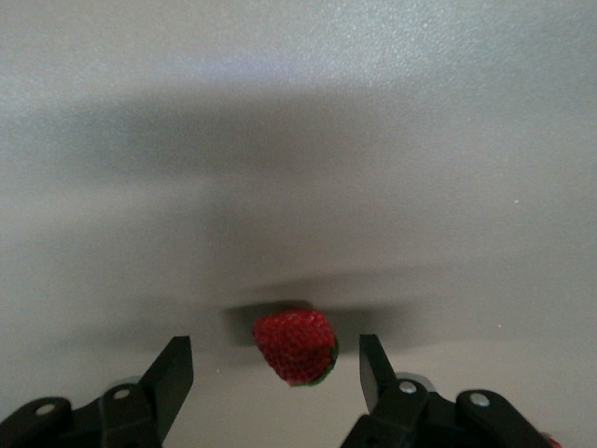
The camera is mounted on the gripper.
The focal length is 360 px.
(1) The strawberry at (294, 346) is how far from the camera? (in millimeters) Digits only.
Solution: 147
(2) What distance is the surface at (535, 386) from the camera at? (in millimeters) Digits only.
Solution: 167
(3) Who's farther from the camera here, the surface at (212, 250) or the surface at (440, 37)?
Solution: surface at (212, 250)
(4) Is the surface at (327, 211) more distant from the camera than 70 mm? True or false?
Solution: True.
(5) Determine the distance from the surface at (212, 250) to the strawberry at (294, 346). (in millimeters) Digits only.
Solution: 52
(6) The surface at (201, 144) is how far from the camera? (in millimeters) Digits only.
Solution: 133
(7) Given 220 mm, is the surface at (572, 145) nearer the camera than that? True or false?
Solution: True.
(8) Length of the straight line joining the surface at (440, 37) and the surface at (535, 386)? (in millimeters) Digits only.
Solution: 159
